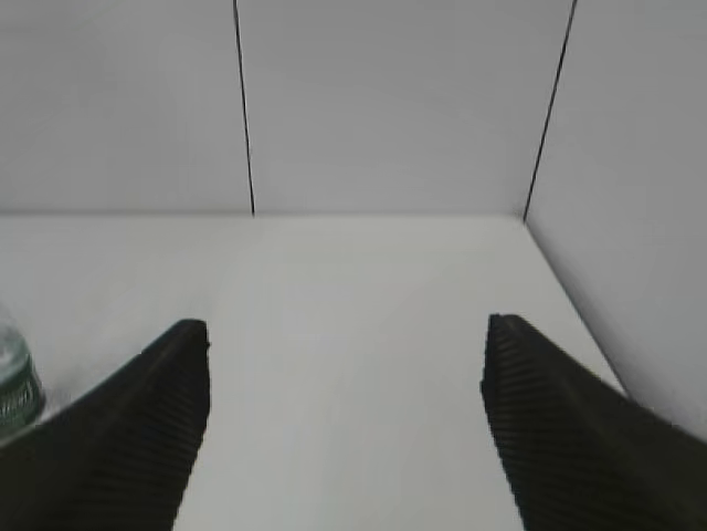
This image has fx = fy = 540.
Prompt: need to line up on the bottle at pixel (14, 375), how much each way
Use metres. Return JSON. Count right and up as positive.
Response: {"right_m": -0.242, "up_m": -0.179}

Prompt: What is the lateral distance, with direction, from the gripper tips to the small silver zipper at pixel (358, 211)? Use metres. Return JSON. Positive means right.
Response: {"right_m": null}

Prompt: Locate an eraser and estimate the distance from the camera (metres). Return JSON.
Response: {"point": null, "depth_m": null}

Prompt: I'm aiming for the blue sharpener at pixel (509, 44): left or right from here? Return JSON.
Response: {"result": null}

